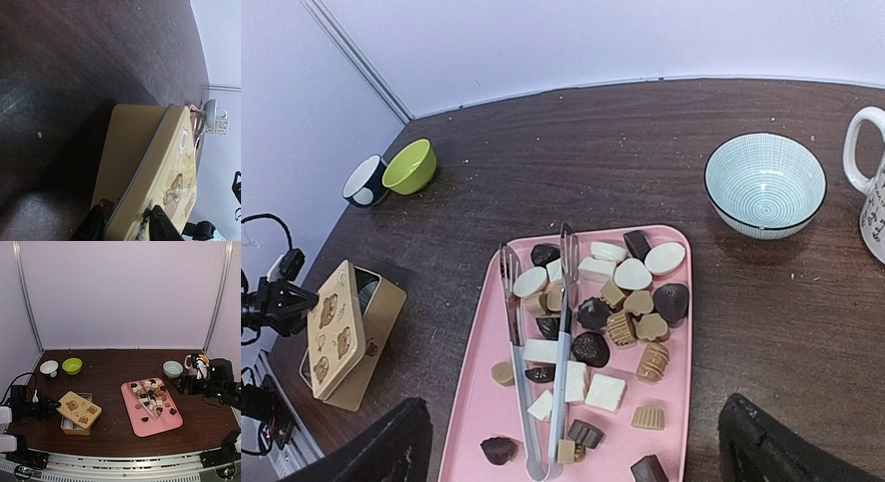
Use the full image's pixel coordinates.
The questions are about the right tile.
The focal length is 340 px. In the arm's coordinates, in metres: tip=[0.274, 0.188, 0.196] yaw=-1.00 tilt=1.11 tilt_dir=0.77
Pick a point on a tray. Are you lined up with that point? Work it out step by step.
Tray: pixel (467, 412)
Where the gripper would land if it went straight down: (660, 442)
Offset right in the picture ≈ -0.184 m
Offset up in the picture ≈ 0.035 m
Picture right, in the arm's axes = (cos(yaw), sin(yaw)) = (cos(-1.00), sin(-1.00)) = (0.540, -0.841)
Picture up, in the arm's axes = (-sin(yaw), cos(yaw)) = (0.841, 0.540)
Move = offset right × picture right + offset up × picture up = -0.184 × (0.540, -0.841) + 0.035 × (0.841, 0.540) = (-0.070, 0.174) m
Target = tip + move = (0.274, 0.188) + (-0.070, 0.174) = (0.204, 0.362) m
Distance to move = √((-0.070)² + 0.174²) = 0.188 m
Lined up (within 0.02 m)? 0.188 ≥ 0.02, so no
